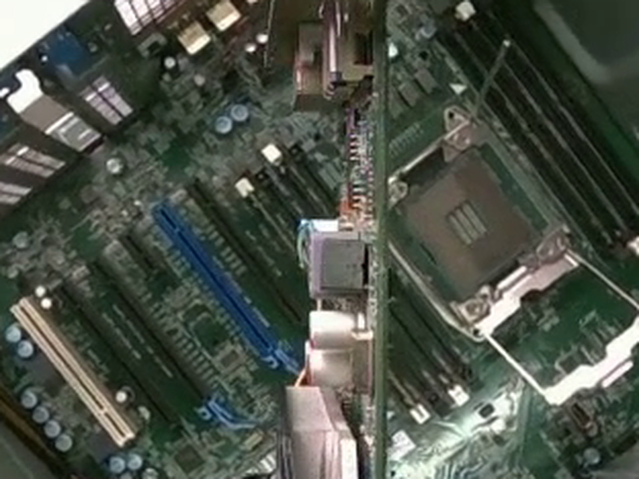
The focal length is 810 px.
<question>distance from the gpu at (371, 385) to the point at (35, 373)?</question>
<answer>30.0 centimeters.</answer>
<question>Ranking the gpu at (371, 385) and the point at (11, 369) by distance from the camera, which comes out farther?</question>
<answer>The point at (11, 369).</answer>
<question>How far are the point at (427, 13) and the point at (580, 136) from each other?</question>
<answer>9.8 centimeters.</answer>
